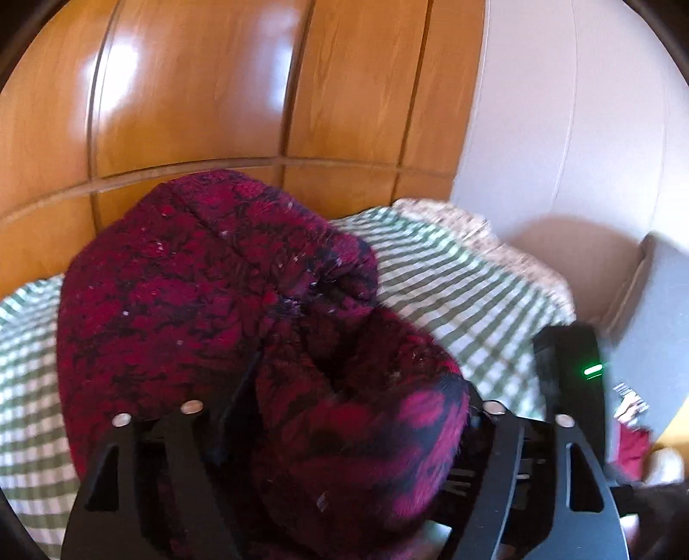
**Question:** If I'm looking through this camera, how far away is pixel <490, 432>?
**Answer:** From the lens, pixel <490, 432> is about 62 mm away.

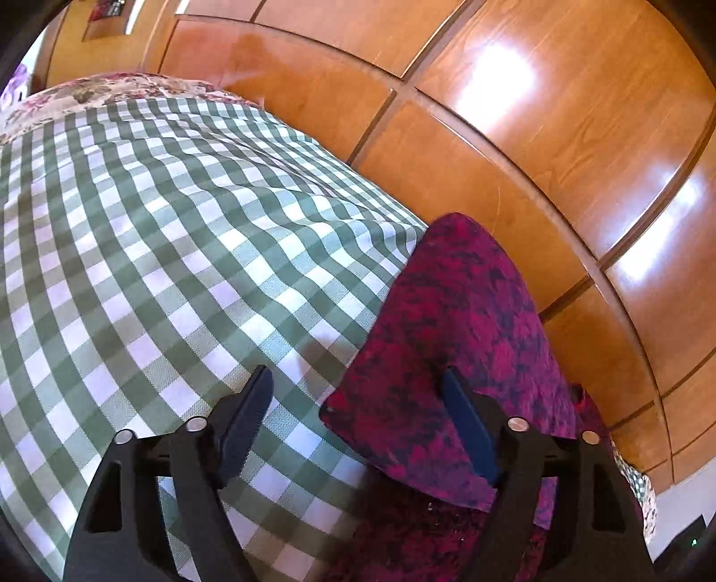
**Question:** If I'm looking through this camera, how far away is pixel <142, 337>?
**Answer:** From the lens, pixel <142, 337> is about 103 mm away.

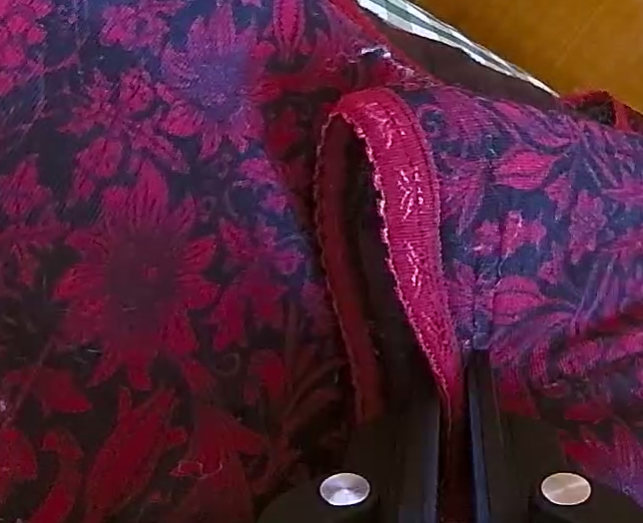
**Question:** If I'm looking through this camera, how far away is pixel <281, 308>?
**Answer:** From the lens, pixel <281, 308> is about 133 mm away.

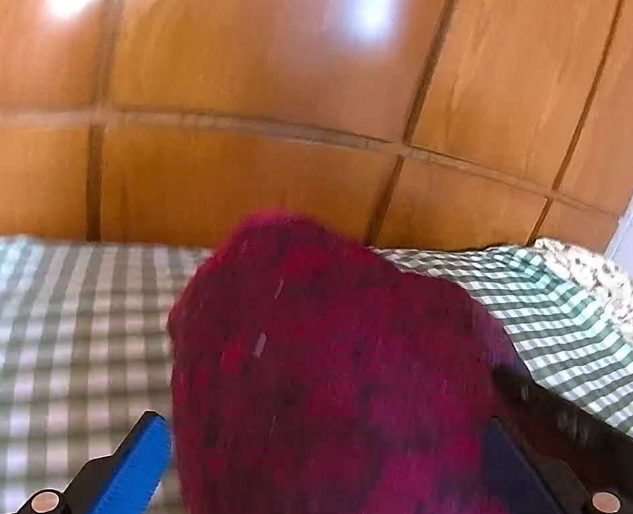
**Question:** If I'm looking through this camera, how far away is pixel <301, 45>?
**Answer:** From the lens, pixel <301, 45> is about 436 mm away.

